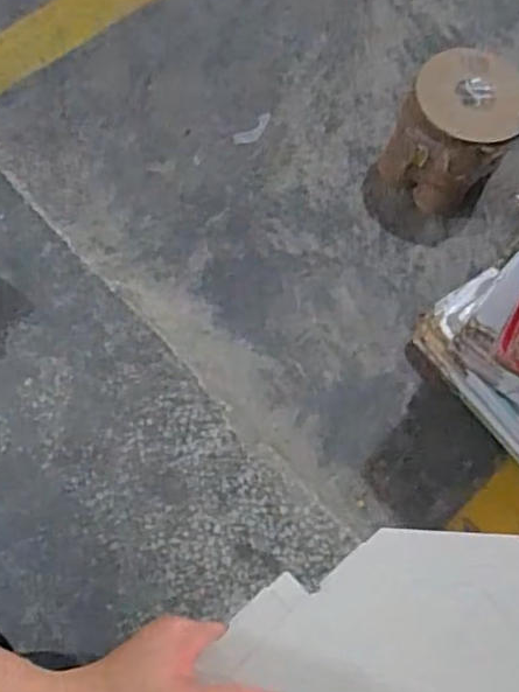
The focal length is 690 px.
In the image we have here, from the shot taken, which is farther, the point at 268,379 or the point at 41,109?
the point at 41,109

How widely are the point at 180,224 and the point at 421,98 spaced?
538mm

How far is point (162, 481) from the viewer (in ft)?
4.072

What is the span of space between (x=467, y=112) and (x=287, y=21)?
60.2 centimetres

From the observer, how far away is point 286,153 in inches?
60.47

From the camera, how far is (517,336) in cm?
103.0

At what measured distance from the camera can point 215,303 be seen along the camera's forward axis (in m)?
1.388

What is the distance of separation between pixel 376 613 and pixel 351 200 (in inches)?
47.79

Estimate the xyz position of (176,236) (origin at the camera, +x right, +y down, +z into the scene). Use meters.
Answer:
(-0.174, -0.229, 1.449)

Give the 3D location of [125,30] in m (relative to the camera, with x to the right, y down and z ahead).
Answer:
(-0.325, -0.761, 1.688)

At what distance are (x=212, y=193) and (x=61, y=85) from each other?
464 mm

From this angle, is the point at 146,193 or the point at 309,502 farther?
the point at 146,193

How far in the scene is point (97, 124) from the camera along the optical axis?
154.5cm

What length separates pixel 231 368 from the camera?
4.393ft

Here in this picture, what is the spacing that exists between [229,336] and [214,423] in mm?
179

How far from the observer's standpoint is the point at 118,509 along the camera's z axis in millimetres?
1220

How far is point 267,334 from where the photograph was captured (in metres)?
1.371

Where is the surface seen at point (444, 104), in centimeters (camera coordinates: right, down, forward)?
(35.4, -46.1, 135.6)

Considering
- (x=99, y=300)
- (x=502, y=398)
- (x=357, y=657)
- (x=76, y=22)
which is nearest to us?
(x=357, y=657)

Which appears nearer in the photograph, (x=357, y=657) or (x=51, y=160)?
(x=357, y=657)

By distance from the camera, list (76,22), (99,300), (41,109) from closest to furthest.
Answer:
(99,300), (41,109), (76,22)

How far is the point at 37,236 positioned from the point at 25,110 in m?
0.335

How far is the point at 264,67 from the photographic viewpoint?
167.9 cm
